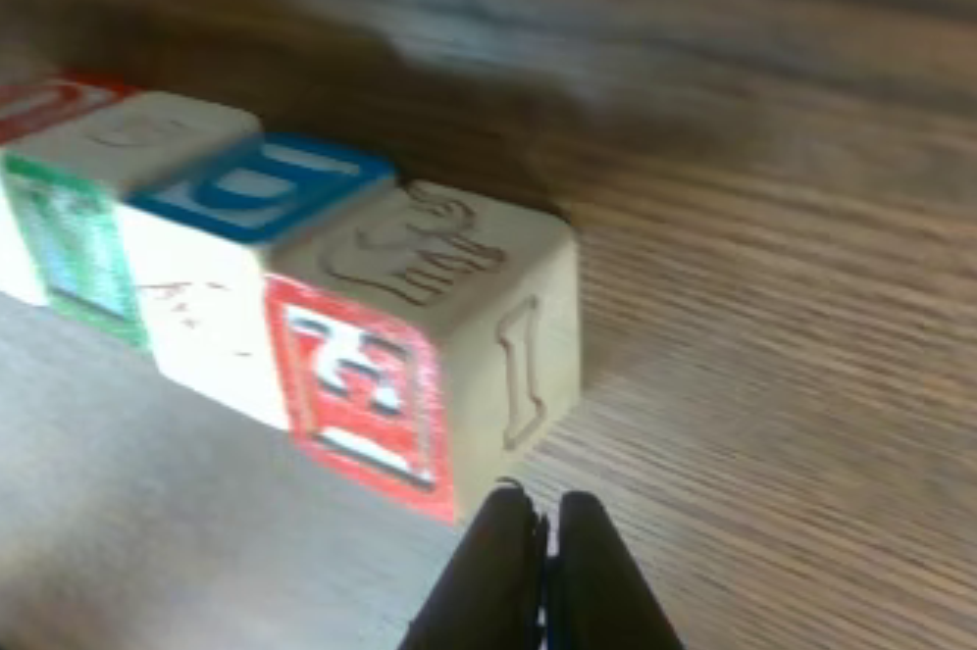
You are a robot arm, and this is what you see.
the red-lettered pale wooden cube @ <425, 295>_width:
0.04m
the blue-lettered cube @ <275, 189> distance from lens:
0.13m
